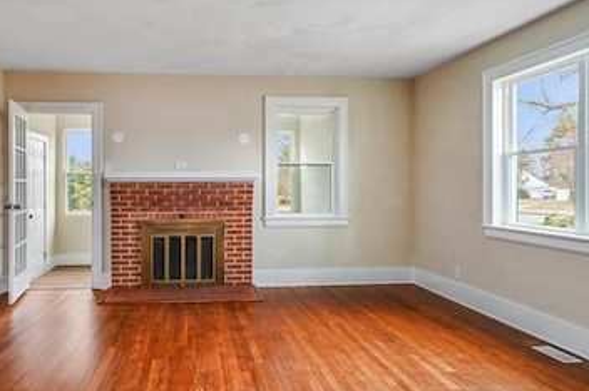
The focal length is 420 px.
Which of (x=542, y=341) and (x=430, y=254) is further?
(x=430, y=254)

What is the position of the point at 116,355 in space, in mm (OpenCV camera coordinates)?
(-1235, 1095, 2705)

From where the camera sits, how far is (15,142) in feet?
12.6

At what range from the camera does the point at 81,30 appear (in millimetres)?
3093

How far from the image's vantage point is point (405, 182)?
5.31 m

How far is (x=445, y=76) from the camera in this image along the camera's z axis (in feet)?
15.2

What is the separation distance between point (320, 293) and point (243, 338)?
159cm

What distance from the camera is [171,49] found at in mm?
3656

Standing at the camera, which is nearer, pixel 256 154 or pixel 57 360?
pixel 57 360

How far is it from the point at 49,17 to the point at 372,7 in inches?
91.8

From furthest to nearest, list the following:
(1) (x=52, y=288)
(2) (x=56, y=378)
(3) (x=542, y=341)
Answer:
(1) (x=52, y=288) → (3) (x=542, y=341) → (2) (x=56, y=378)

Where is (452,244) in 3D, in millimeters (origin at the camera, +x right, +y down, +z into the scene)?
(1542, 500, 4590)

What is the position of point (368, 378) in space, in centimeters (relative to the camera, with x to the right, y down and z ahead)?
(41, 109, 261)

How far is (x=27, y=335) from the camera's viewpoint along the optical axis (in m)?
2.95

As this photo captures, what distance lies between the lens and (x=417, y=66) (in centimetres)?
465

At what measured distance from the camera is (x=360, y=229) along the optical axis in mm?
5170

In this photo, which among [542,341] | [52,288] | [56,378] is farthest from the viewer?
[52,288]

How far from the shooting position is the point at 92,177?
4324 millimetres

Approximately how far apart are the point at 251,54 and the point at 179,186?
5.42 ft

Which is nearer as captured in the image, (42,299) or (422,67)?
(42,299)

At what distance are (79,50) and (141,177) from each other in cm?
147

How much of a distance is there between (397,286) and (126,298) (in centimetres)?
302

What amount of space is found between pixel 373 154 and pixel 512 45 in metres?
1.85
